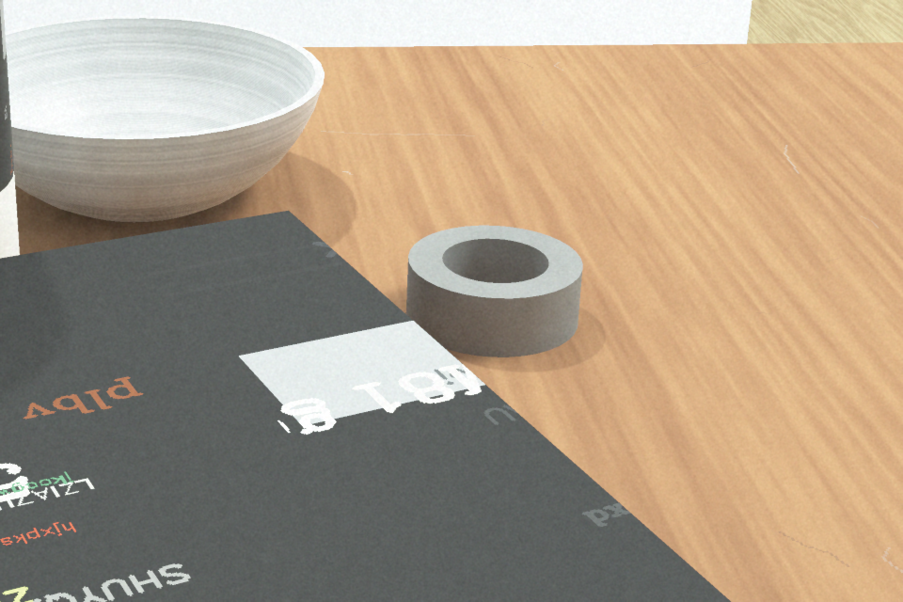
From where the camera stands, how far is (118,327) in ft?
1.50

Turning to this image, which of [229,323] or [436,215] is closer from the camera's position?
[229,323]

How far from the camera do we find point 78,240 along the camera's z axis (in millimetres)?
581

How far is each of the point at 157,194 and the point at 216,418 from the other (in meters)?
0.17

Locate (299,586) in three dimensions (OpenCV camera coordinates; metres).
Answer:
(-0.030, 0.057, 0.358)

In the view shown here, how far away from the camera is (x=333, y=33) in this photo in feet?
9.51

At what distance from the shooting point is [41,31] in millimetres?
643

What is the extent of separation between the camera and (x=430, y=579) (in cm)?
36.2

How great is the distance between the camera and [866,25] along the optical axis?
5.022ft

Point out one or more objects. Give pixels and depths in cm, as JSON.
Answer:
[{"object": "bowl", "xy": [152, 99], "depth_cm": 65.7}]

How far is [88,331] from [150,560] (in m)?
0.10

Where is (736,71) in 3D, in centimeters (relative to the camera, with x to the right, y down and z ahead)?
(12.2, -9.9, 77.0)

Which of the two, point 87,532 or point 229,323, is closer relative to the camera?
point 87,532

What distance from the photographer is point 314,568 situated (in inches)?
14.32

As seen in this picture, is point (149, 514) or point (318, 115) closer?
point (149, 514)

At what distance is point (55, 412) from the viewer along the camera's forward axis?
416 mm

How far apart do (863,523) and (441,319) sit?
0.453ft

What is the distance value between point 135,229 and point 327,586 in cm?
25.9
